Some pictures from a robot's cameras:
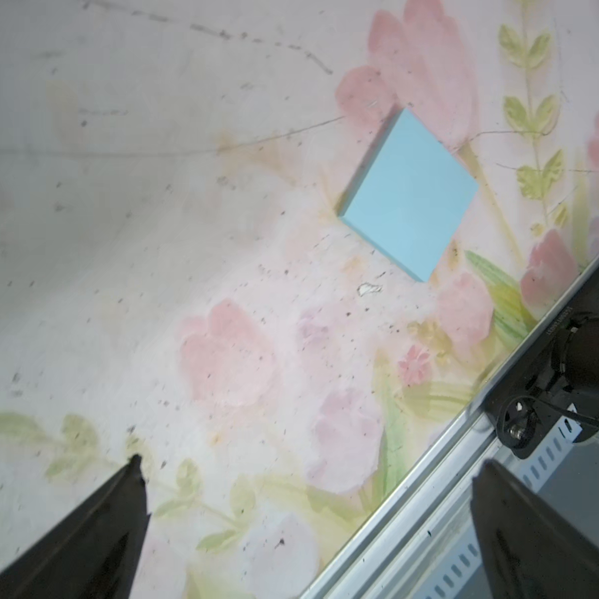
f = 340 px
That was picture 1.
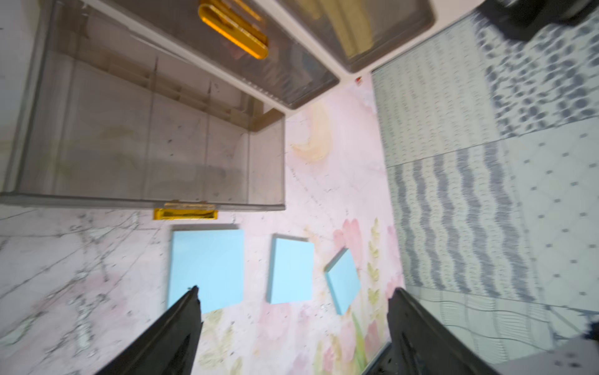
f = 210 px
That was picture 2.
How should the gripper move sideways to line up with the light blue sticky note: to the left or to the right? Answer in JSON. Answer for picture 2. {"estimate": "left"}
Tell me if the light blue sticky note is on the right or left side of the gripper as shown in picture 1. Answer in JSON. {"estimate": "right"}
